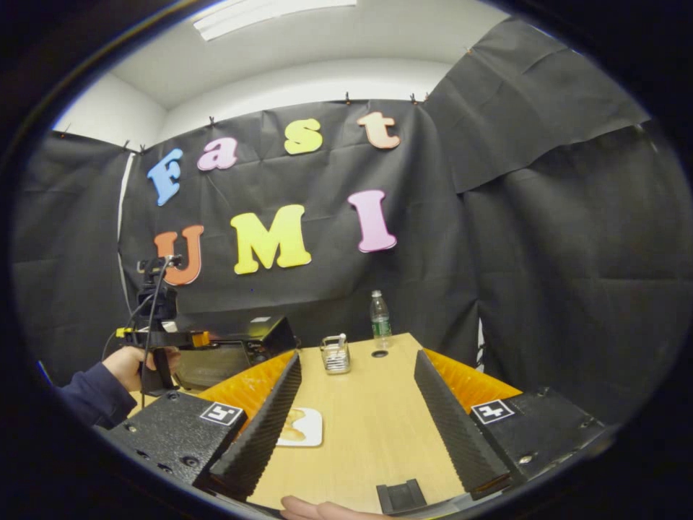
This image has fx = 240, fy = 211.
Q: Next, the distance between the point at <541, 306> and the point at <386, 101>. Report lengths in m. No need to be exact.
A: 1.42
Q: As seen in the photo, which lies farther from the camera: the point at <433, 141> or the point at <521, 286>?
A: point at <433, 141>
Q: Estimate how far from the lens the point at <386, 101> is. Report lengths in m. No need to be exact.
A: 1.07
Q: Pick the nearer of the point at <303, 273> and the point at <266, 331>.
A: point at <266, 331>
